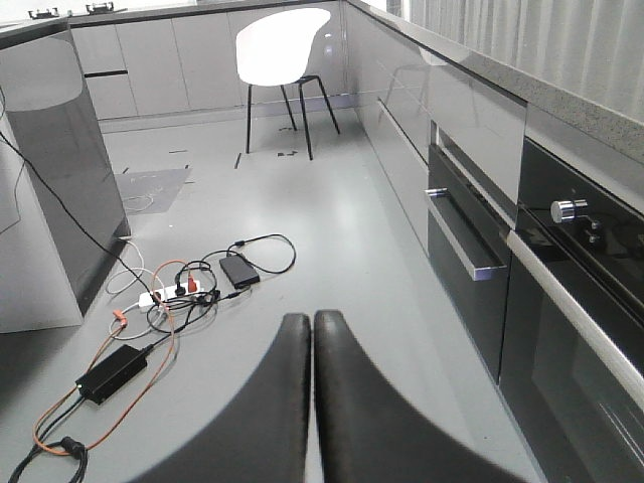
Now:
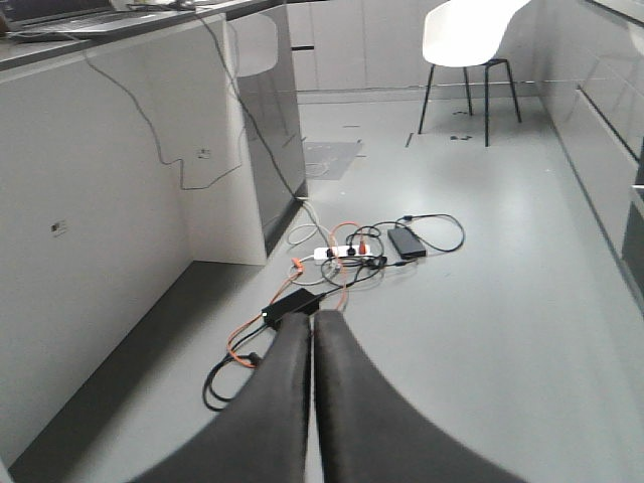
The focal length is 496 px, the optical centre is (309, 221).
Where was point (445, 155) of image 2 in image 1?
[273, 173]
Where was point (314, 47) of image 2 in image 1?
[127, 71]
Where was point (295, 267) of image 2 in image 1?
[117, 320]
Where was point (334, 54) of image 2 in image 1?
[150, 78]
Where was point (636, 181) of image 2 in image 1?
[428, 185]
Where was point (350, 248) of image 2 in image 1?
[178, 287]
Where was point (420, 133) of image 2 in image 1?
[248, 152]
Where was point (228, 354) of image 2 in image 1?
[36, 445]
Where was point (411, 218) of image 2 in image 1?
[242, 244]
